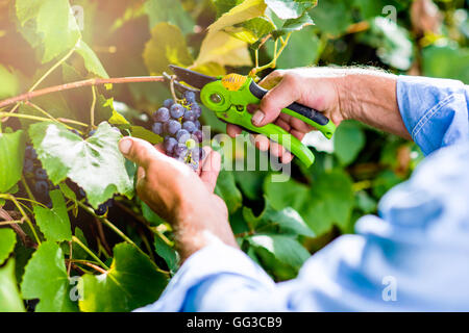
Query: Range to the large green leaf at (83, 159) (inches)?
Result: 28.0 inches
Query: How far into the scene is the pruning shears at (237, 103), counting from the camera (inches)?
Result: 32.9 inches
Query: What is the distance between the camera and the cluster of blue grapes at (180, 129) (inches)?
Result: 30.9 inches
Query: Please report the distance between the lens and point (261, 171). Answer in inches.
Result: 47.5 inches
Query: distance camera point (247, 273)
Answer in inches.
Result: 25.6 inches
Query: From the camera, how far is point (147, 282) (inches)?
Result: 30.8 inches
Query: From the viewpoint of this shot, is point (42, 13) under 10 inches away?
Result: no
